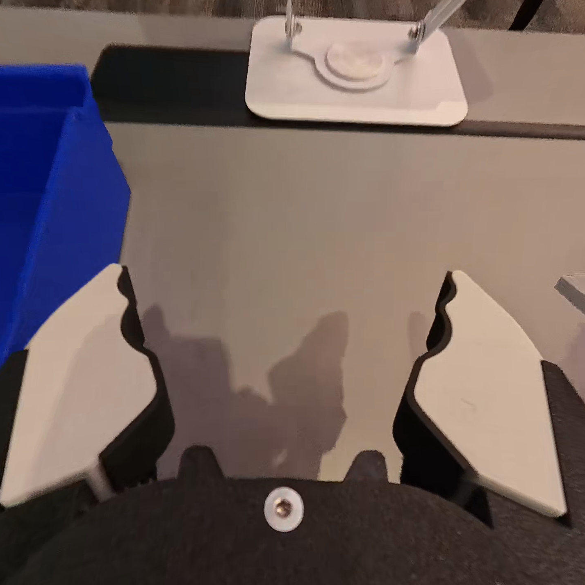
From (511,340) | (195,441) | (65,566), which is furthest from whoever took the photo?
(195,441)

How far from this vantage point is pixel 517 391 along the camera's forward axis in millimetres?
75

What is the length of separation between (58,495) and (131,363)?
2.8cm

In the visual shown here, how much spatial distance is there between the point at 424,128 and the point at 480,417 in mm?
331

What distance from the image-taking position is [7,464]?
0.192 ft

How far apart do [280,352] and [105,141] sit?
19.0cm

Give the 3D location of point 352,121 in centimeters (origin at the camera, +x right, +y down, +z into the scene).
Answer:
(5.8, -16.8, 31.7)

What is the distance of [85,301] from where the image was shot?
3.79 inches

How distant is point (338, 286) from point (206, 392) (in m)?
0.122

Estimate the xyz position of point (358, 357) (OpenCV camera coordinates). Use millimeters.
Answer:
(46, 45, 236)

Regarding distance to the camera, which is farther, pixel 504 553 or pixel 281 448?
pixel 281 448

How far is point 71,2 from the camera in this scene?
156.9 cm

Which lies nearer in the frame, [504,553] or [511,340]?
[504,553]

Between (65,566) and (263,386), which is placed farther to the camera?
(263,386)

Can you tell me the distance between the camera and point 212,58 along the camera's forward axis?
1.151 ft

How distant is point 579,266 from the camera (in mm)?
271

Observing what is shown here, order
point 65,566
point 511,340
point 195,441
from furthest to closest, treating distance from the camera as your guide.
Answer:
1. point 195,441
2. point 511,340
3. point 65,566

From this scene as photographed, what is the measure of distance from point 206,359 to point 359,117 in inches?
10.51

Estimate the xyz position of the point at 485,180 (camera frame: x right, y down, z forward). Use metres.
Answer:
(0.176, -0.103, 0.300)

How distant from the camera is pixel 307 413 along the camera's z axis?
0.222 meters

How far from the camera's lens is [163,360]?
0.753 ft

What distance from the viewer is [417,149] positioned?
0.312 m

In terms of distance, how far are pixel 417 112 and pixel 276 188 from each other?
170 millimetres
